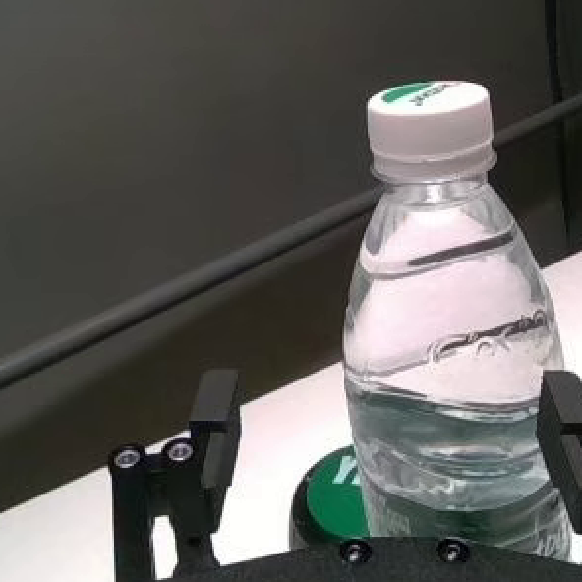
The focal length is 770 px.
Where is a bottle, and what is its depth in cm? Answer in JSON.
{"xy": [449, 331], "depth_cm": 20.0}
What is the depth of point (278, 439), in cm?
45.1
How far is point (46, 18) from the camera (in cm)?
80.7
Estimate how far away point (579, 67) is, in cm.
144.7
